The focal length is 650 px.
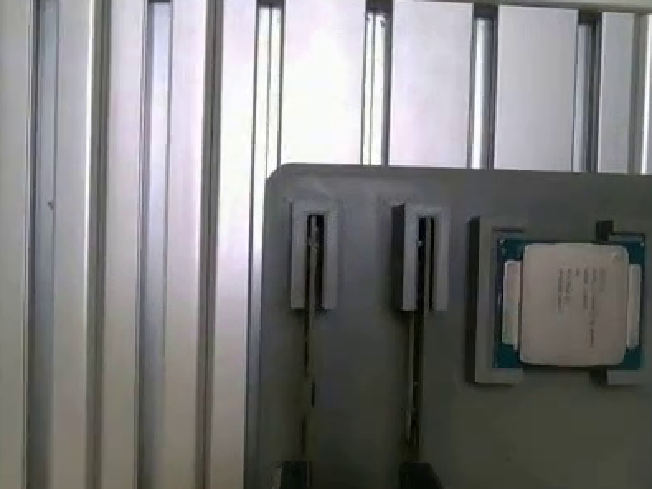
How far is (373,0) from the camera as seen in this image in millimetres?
246

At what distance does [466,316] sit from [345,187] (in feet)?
0.207

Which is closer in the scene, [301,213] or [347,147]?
[301,213]

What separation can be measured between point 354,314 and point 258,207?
53mm

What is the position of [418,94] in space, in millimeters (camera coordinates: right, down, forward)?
(34, -55, 244)

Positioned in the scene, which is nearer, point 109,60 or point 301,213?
point 301,213

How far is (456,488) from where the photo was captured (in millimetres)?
231

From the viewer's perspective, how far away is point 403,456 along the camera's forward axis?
230 millimetres

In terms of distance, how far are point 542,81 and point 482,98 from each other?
0.023m

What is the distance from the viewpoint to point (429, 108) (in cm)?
24.4

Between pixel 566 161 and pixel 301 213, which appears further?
pixel 566 161

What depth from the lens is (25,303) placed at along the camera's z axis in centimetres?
23.0

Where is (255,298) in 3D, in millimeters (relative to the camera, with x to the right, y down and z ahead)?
(-26, 20, 239)

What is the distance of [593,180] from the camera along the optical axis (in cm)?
24.1

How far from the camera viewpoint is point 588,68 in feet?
0.833

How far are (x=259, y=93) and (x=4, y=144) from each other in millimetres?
94

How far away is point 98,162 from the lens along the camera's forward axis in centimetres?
23.5

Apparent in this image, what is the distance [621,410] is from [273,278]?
0.137 m

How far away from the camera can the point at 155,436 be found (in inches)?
9.22

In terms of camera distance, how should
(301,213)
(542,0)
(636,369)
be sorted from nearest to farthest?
(301,213) < (636,369) < (542,0)

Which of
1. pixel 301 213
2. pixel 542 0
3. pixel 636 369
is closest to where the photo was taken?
pixel 301 213

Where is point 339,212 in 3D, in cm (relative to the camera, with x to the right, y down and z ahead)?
(0.5, -1.1, 23.1)

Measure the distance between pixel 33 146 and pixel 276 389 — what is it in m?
0.124
